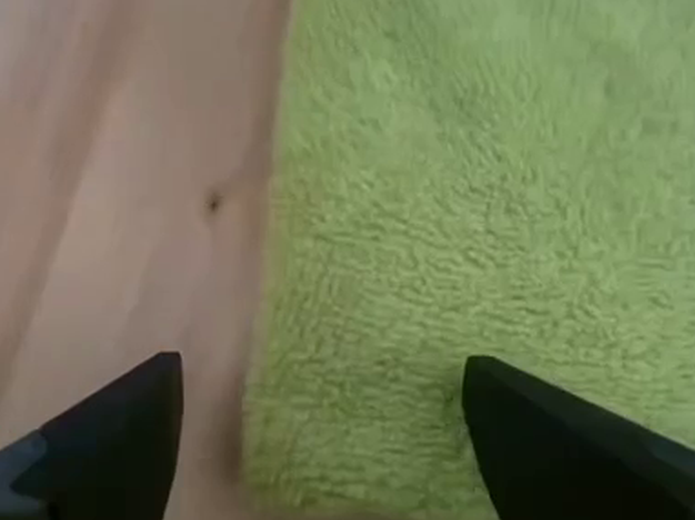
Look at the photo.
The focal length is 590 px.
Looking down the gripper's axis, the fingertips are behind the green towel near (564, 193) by 2.5 cm.
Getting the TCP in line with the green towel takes 4.9 cm right and 3.2 cm up.
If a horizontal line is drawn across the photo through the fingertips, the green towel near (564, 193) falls above it.
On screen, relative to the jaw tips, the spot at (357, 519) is lower.
